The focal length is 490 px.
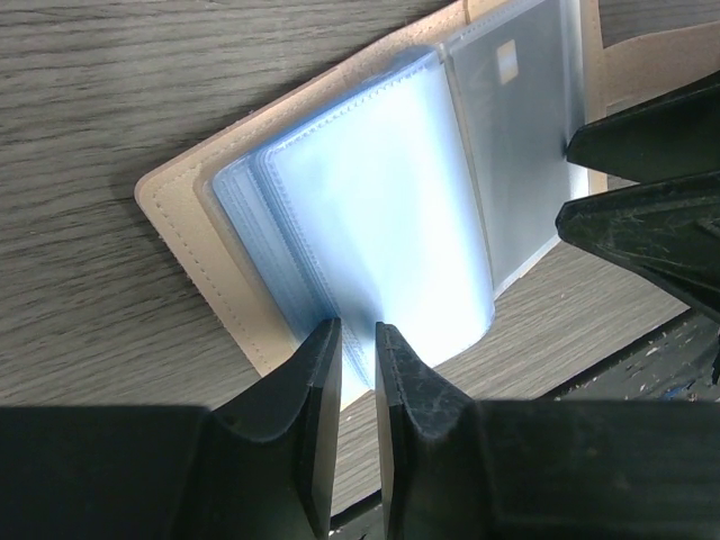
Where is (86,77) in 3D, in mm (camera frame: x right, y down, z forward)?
(-57, -40, 100)

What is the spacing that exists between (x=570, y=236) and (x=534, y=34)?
0.066 metres

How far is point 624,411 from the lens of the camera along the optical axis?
0.110ft

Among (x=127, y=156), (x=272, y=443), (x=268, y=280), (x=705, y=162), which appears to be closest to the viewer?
(x=272, y=443)

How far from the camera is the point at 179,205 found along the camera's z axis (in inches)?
4.54

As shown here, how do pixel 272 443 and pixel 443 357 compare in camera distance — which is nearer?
pixel 272 443

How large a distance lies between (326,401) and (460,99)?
96 mm

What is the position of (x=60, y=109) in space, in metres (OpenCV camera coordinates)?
(-0.062, -0.033, 0.100)

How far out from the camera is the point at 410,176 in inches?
5.43

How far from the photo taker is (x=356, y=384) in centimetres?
16.6

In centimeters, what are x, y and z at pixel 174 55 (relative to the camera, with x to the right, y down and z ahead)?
(-4.1, -4.7, 10.7)

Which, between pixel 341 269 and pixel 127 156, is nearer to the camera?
pixel 127 156

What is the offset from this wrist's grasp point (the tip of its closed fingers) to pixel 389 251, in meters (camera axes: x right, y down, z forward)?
(0.011, -0.024, -0.005)

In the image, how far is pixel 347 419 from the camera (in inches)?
7.03

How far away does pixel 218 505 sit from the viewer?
4.0 centimetres

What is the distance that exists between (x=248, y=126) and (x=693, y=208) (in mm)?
115

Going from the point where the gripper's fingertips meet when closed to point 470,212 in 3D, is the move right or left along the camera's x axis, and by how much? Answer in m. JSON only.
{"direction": "right", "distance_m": 0.038}

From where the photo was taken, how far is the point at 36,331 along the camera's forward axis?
11.3cm

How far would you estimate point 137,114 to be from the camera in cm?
10.8

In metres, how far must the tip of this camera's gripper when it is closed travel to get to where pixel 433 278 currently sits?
0.032

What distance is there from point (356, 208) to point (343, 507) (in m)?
0.130

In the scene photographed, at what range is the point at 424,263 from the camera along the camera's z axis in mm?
153

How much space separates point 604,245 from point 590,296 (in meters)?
0.104

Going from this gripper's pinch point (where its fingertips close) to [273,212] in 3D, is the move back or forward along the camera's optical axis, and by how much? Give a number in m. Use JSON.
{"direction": "back", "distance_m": 0.025}

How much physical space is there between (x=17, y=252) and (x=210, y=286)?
0.043 meters

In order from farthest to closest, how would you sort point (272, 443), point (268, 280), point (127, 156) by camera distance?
point (268, 280) > point (127, 156) > point (272, 443)

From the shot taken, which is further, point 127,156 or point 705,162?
point 705,162
